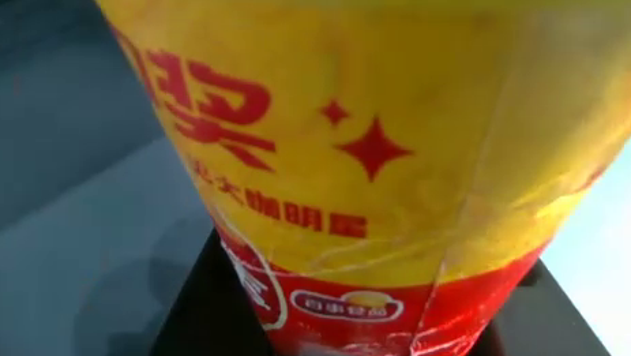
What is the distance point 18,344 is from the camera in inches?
9.01

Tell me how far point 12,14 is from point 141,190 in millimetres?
179

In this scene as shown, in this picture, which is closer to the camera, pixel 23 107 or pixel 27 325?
pixel 27 325

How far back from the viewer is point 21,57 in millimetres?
359

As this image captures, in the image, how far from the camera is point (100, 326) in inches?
9.49

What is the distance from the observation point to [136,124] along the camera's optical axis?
33.9cm

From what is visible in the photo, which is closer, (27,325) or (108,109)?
(27,325)

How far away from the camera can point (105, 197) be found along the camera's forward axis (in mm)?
294

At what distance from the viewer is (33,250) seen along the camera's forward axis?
0.859 ft

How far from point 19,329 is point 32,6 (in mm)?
251

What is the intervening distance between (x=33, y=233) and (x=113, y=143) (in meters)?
0.08

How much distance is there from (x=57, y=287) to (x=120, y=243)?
0.132ft

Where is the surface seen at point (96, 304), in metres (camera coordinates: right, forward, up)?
(-0.120, 0.248, -0.069)

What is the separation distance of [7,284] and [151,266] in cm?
7.5

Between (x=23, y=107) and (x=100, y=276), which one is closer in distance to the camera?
(x=100, y=276)

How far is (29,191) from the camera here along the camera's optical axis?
286mm

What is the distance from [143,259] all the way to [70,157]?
9.9 centimetres

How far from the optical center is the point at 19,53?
35.8cm

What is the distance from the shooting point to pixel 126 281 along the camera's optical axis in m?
0.26

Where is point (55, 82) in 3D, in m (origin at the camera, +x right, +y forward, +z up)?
(-0.205, 0.353, 0.075)

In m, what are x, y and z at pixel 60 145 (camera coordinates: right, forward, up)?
(-0.178, 0.315, 0.023)
